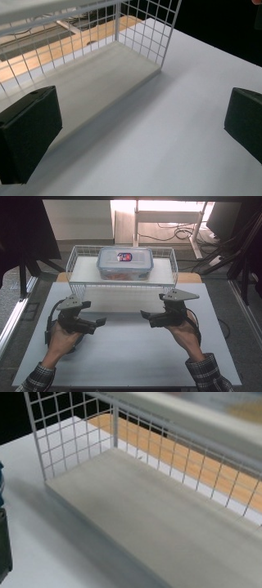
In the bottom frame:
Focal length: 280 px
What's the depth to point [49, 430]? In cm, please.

approximately 58.0 centimetres

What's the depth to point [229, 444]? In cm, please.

approximately 17.1 centimetres

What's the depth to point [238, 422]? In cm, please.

approximately 17.0 centimetres

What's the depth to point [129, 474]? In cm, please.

approximately 45.0 centimetres

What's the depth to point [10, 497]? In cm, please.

approximately 42.0 centimetres

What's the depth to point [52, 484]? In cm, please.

approximately 42.8 centimetres

